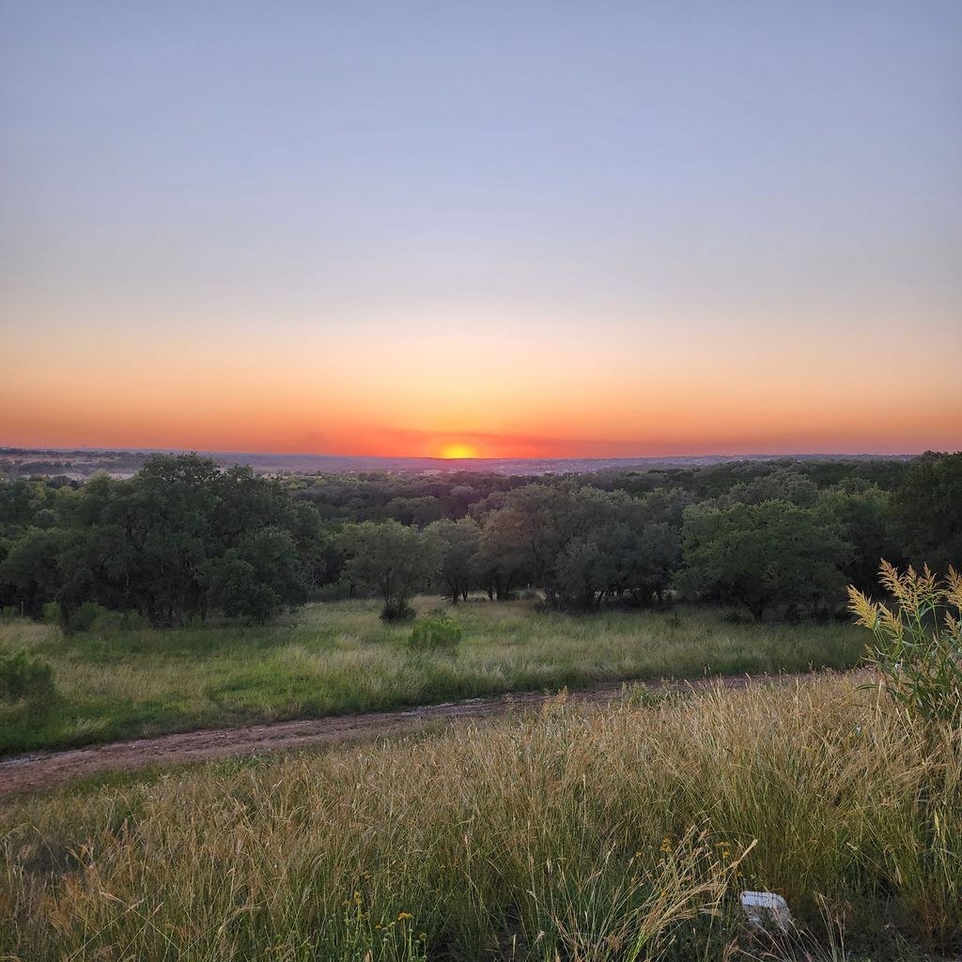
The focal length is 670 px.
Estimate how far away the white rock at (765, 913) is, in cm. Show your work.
Edges: (743, 911), (790, 911)
Physical size ≈ 19.8 cm
Size in the image = 790 − 743 = 47 px
Distance from the camera = focal length × physical size ÷ size in the image = 670 × 19.8 ÷ 47 = 282.3 cm
